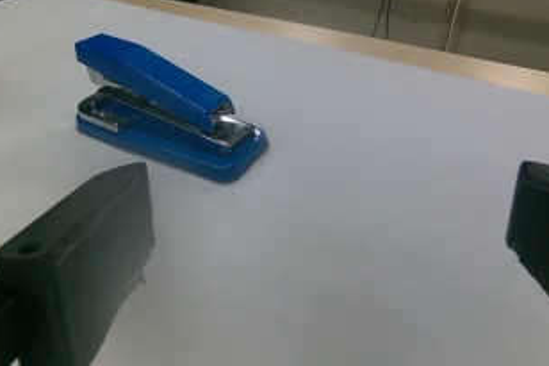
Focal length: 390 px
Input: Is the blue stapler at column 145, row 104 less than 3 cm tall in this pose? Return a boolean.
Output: False
